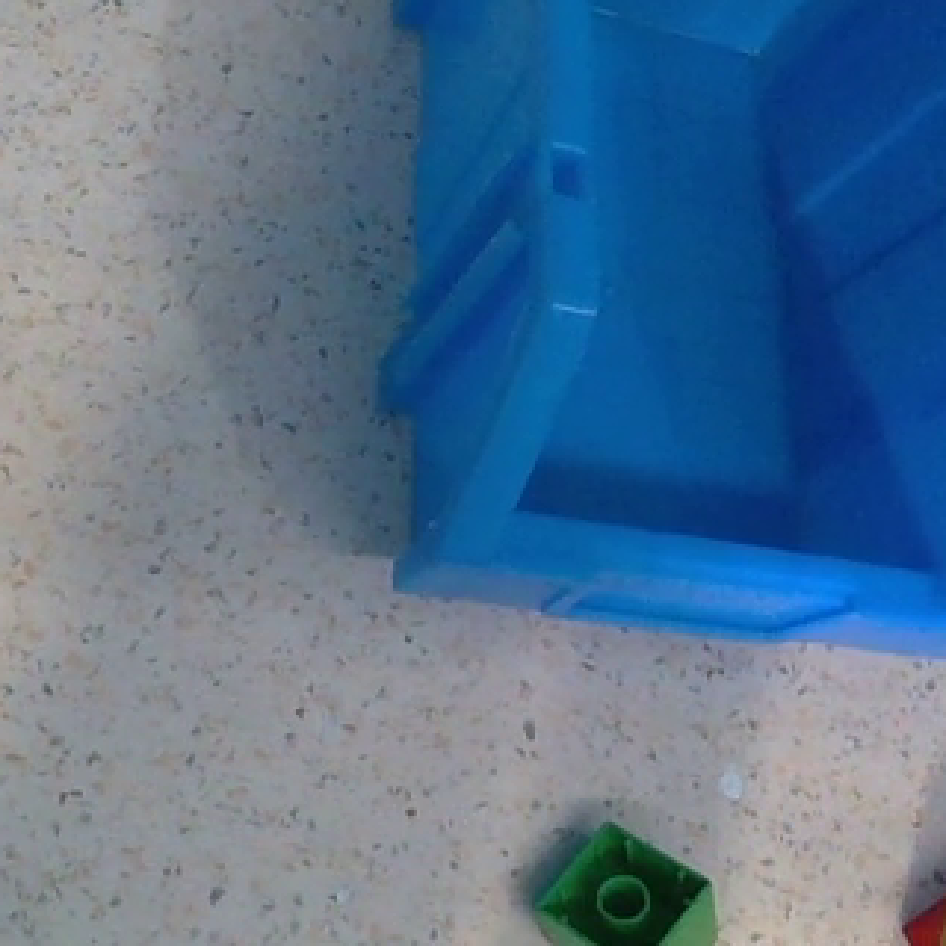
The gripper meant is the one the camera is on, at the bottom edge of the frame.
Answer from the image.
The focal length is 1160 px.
tool tip to the small green brick along axis = 6 in
the small green brick lateral offset from jaws = right: 3 in
